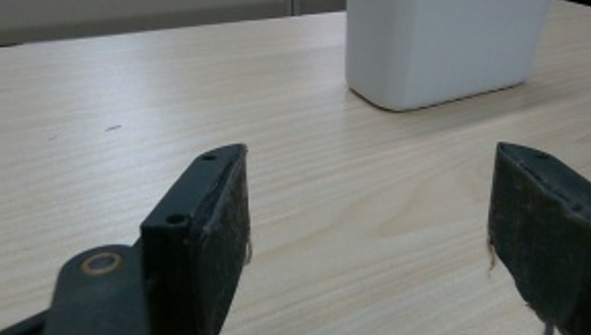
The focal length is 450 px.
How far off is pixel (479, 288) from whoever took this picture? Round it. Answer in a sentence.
Pixel (479, 288) sits 17 centimeters from the camera.
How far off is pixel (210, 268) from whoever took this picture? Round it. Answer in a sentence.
Pixel (210, 268) sits 8 centimeters from the camera.
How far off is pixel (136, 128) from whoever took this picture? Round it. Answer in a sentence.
Pixel (136, 128) sits 28 centimeters from the camera.
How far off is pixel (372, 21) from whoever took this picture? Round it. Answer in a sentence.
Pixel (372, 21) sits 27 centimeters from the camera.
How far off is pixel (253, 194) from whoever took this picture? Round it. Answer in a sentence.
Pixel (253, 194) sits 22 centimeters from the camera.
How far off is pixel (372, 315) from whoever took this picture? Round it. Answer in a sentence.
Pixel (372, 315) sits 16 centimeters from the camera.
